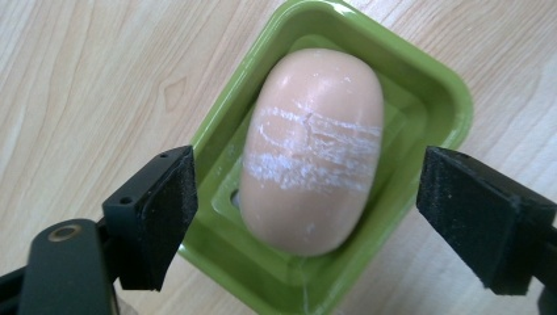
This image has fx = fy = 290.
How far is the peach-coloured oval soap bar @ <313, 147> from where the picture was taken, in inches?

3.9 inches.

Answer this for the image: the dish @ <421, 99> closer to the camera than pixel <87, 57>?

Yes.

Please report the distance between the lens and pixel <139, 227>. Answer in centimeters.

6.0 centimeters.

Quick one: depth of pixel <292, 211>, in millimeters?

104 millimeters.

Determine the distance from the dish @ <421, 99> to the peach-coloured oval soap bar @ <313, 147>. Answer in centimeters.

6.1 centimeters.

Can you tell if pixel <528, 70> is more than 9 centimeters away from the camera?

Yes.

